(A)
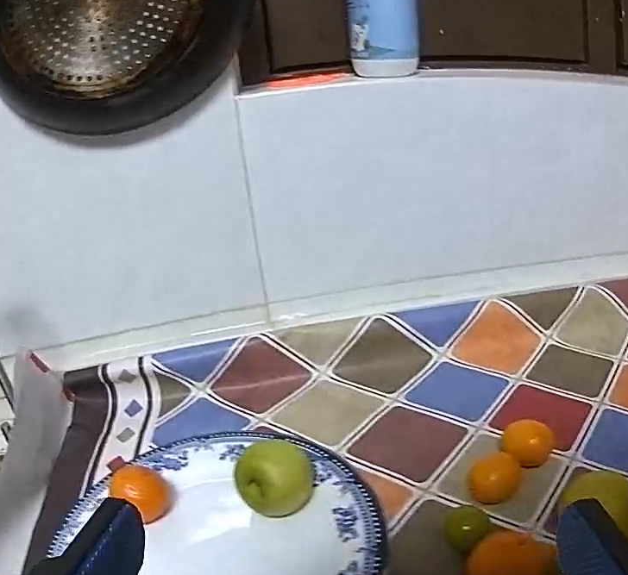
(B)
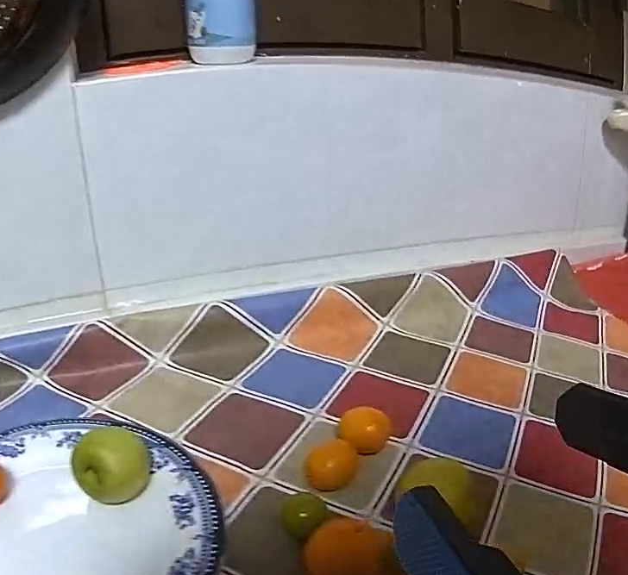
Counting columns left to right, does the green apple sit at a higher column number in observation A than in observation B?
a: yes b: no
a

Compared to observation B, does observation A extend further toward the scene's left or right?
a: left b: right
a

